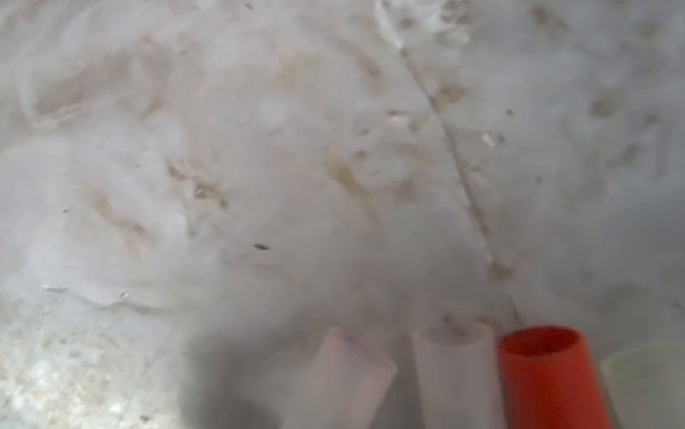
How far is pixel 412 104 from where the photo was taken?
10.7 cm

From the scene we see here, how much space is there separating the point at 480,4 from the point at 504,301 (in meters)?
0.06

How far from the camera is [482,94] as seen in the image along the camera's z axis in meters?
0.11

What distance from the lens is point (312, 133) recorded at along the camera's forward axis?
10.6cm

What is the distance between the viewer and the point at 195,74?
10.3 centimetres

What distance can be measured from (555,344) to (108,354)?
9.5 centimetres

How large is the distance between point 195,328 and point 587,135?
91mm

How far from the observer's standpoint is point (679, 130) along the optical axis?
11.1cm

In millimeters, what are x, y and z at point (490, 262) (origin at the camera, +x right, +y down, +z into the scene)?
(30, 9, 110)

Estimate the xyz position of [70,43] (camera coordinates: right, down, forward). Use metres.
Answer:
(-0.063, -0.037, 0.100)

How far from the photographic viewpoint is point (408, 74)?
4.18 inches

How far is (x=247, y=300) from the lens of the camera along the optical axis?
0.11 metres

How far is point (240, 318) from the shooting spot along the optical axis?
10.7 centimetres

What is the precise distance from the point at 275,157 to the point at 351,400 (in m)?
0.05

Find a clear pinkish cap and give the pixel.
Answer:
(321,427)
